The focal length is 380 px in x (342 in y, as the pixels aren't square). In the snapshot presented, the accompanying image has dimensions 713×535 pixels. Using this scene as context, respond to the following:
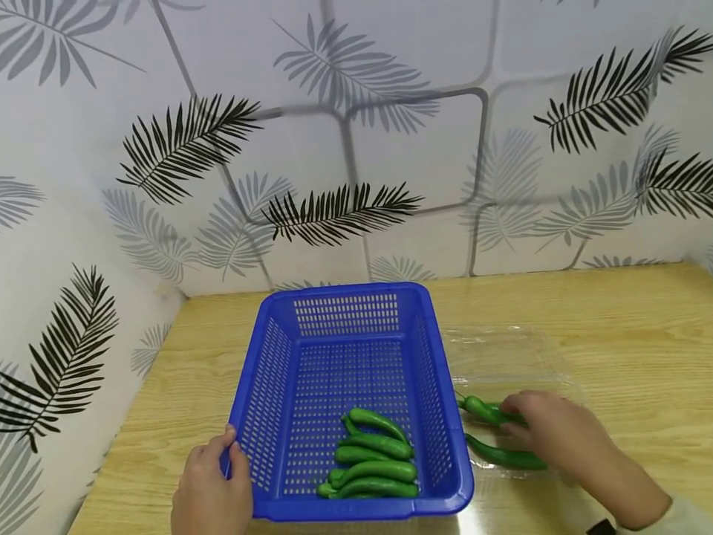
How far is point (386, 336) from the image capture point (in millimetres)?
656

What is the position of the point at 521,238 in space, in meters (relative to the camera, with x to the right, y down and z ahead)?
(0.286, -0.056, 0.679)

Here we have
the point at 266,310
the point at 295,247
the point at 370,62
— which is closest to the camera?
the point at 370,62

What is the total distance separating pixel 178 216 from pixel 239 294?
24.6cm

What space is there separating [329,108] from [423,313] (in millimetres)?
340

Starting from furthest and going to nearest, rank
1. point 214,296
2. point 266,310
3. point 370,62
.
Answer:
1. point 214,296
2. point 266,310
3. point 370,62

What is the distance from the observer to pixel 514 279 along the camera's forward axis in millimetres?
746

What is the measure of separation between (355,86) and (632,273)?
62.6cm

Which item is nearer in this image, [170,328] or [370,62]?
[370,62]

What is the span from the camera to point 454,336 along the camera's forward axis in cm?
64.4

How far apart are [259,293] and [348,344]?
0.256 metres

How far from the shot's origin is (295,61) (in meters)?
0.470

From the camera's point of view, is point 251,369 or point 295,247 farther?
point 295,247

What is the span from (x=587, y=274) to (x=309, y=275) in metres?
0.528

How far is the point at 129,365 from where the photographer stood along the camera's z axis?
1.951ft

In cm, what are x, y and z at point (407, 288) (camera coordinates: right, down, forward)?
(7.9, 3.7, 60.4)

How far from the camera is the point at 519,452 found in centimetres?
46.8

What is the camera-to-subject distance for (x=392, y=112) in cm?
51.7

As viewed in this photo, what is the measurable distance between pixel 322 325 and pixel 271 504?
0.312 meters

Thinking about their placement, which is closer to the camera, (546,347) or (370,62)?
(370,62)

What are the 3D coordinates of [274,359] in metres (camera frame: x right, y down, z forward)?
(-0.125, 0.156, 0.578)

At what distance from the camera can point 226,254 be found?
2.245ft

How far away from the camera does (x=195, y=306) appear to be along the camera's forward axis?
0.782 meters
